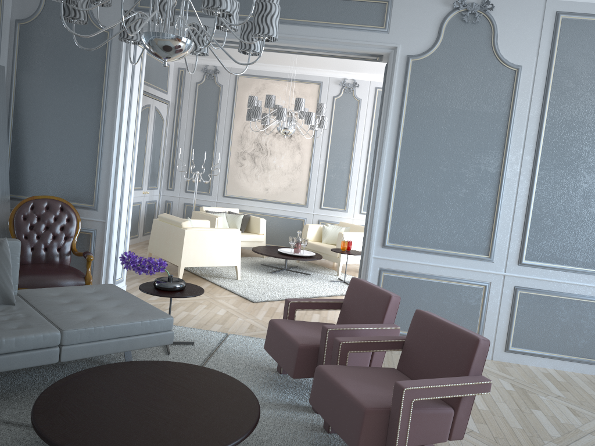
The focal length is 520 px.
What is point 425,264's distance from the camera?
12.7 ft

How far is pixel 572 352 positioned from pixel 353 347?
2265 millimetres

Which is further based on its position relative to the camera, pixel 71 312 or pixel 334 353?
pixel 71 312

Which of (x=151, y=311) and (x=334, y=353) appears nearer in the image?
(x=334, y=353)

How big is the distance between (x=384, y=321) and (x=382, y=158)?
148 centimetres

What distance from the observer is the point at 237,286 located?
5269 mm

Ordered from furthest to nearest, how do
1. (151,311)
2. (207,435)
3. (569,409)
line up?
(569,409) → (151,311) → (207,435)

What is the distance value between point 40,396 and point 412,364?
1620 millimetres

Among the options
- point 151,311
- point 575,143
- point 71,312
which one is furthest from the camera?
point 575,143

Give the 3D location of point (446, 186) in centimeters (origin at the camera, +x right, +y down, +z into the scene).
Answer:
(111, -21, 384)

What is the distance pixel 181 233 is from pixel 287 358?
9.02ft

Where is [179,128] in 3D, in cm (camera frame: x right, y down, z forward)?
(-178, -129, 775)

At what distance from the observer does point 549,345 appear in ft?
12.6

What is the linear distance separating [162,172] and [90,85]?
12.4 feet

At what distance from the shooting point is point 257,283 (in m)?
5.48

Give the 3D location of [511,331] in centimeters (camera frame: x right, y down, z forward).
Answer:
(159, 87, 384)

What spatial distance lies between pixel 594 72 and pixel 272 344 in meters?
2.95

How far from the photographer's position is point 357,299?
3070 millimetres

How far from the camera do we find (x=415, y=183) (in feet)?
12.7

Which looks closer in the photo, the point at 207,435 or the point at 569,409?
the point at 207,435

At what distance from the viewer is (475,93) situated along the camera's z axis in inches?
148

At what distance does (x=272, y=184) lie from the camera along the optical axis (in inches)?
302

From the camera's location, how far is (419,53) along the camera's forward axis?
3793 millimetres
